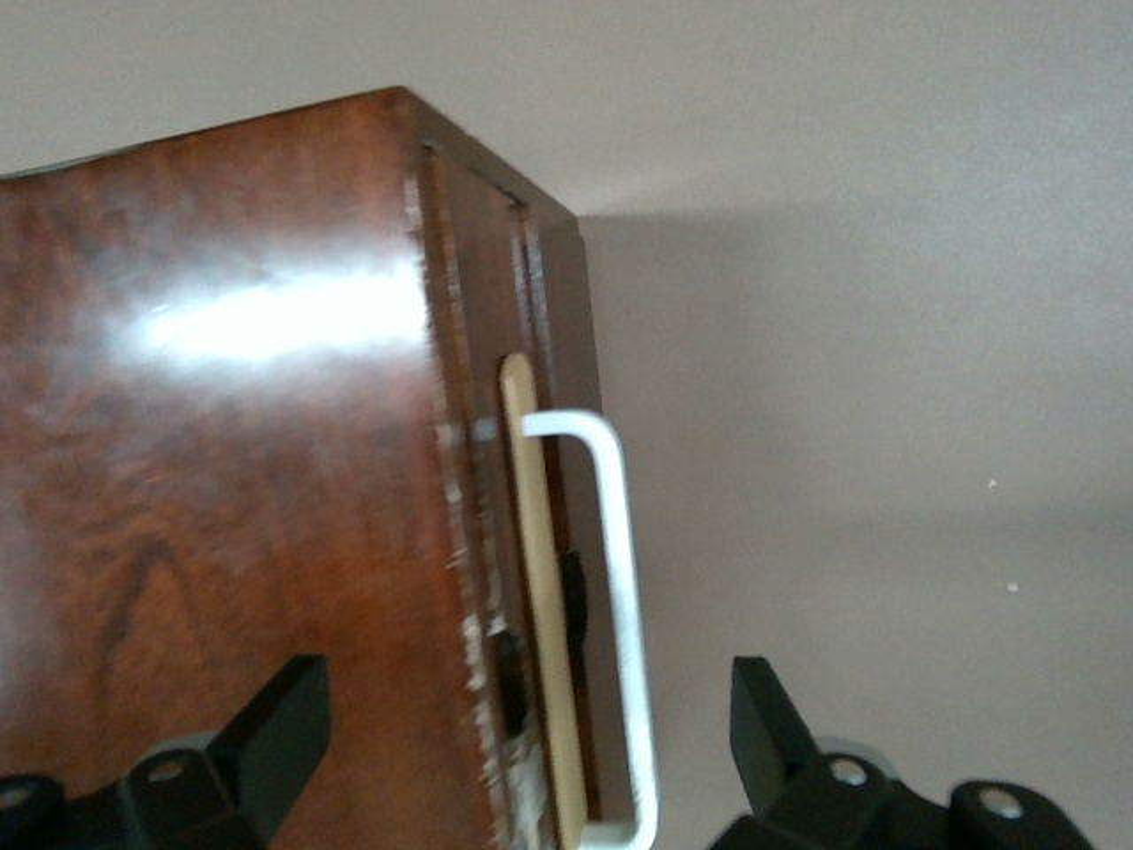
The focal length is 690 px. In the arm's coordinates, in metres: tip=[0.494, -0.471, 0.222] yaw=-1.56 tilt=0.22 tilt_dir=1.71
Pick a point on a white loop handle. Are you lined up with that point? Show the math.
White loop handle: pixel (588, 425)
Spot straight below the gripper: (642, 496)
Error right in the picture ~ 0.002 m
Error up in the picture ~ 0.056 m
Picture right, in the arm's axes = (cos(yaw), sin(yaw)) = (cos(-1.56), sin(-1.56)) = (0.011, -1.000)
Picture up, in the arm's axes = (-sin(yaw), cos(yaw)) = (1.000, 0.011)
Move = error right * picture right + error up * picture up = 0.002 * (0.011, -1.000) + 0.056 * (1.000, 0.011) = (0.056, -0.001) m
Target = tip + move = (0.494, -0.471) + (0.056, -0.001) = (0.550, -0.472) m
Length of the move = sqrt(0.056**2 + (-0.001)**2) = 0.056 m
Lined up (within 0.02 m)? 0.056 >= 0.02, so no
